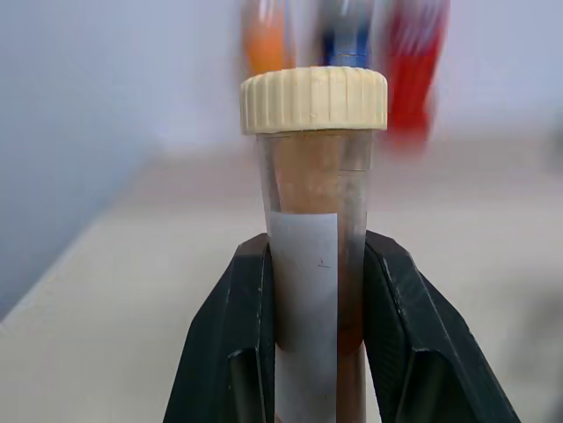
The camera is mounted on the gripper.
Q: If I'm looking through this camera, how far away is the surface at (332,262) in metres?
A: approximately 0.074 m
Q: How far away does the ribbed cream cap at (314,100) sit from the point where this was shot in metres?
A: approximately 0.066 m
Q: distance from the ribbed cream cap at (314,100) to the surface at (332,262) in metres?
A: approximately 0.033 m
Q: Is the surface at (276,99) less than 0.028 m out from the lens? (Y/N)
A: N
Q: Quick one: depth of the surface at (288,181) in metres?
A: approximately 0.073 m
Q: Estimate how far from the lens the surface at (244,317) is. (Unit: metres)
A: approximately 0.064 m
